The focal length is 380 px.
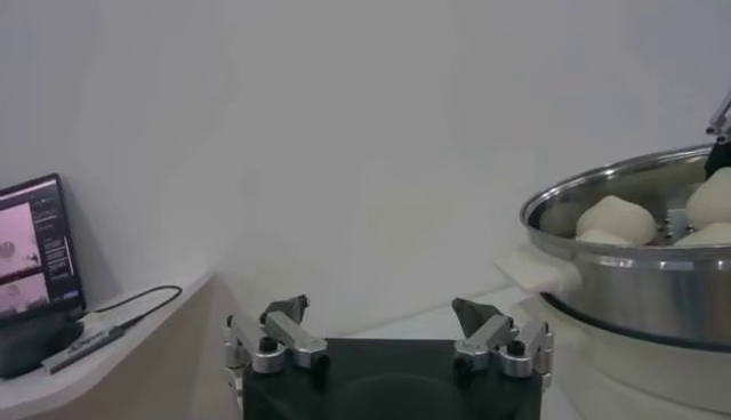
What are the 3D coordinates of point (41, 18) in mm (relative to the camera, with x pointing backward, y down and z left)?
(-645, -333, 564)

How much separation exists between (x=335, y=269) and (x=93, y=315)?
1.277ft

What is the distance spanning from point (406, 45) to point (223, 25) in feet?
1.034

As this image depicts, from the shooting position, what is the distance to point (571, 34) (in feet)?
2.040

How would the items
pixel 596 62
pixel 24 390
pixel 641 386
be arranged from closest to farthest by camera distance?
pixel 641 386 → pixel 24 390 → pixel 596 62

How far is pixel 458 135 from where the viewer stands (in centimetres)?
65.9

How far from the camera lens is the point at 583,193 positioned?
46.7 centimetres

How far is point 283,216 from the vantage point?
0.689 m

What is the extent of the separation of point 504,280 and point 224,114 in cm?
58.9

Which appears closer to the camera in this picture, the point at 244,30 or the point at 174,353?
the point at 244,30

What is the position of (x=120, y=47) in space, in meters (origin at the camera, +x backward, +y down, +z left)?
(-0.649, -0.286, 0.431)

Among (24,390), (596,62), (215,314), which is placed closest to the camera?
(24,390)

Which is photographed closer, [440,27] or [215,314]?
[440,27]

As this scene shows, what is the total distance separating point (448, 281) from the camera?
2.297 feet

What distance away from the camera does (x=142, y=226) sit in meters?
0.696

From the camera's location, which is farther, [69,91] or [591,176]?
[69,91]

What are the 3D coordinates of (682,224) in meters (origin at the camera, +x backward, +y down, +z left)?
(-0.425, 0.015, -0.360)

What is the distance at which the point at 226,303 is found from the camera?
71.7 cm

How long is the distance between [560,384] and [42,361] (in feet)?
1.953

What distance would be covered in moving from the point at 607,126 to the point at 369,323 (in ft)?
1.802

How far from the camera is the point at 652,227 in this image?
1.369ft

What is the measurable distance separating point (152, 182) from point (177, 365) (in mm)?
366

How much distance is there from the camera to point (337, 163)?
0.673 m
